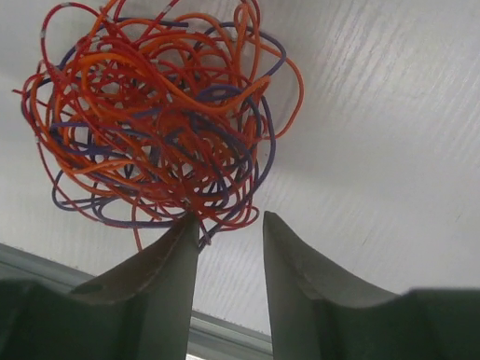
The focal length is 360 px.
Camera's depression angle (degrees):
66
